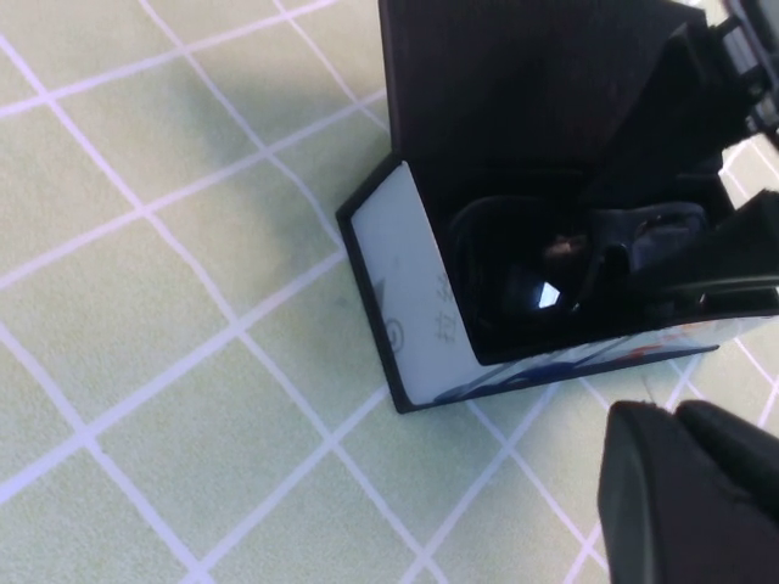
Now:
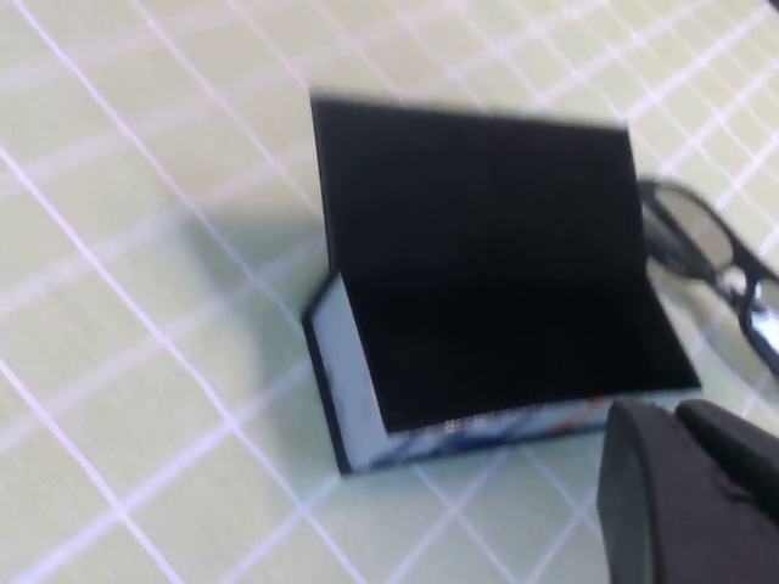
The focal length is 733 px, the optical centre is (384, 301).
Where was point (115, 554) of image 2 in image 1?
[79, 494]
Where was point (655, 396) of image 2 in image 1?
[743, 319]
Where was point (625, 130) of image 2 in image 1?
[701, 11]
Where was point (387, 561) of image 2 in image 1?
[435, 510]
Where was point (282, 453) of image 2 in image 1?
[303, 368]
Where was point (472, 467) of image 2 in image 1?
[526, 399]
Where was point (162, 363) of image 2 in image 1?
[143, 241]
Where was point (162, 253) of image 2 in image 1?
[140, 100]
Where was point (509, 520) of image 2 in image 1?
[570, 463]
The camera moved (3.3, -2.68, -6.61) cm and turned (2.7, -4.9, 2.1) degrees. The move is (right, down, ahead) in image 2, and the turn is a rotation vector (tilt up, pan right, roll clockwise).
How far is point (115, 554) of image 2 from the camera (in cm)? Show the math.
Match in image 1: (79, 494)
Lens distortion: small
Without the rotation = (79, 494) rotated by (-2.7, 4.9, -2.1) degrees = (154, 535)
Parallax in x = 154 - 115 = 39 px
Pixels from centre = 154 - 384 = -230 px
Depth = (focal length · move right - pixels from centre · move ahead) / parallax = (733 · 3.3 - (-230) · (-6.61)) / 39 = (2418.9 - 1520.3) / 39 = 898.6 / 39 = 23.0 cm
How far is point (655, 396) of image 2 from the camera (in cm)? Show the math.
Match in image 1: (743, 319)
Lens distortion: small
Without the rotation = (743, 319) rotated by (-2.7, 4.9, -2.1) degrees = (826, 340)
Parallax in x = 826 - 655 = 171 px
Pixels from centre = 826 - 384 = 442 px
Depth = (focal length · move right - pixels from centre · move ahead) / parallax = (733 · 3.3 - 442 · (-6.61)) / 171 = (2418.9 - (-2921.62)) / 171 = 5340.52 / 171 = 31.2 cm
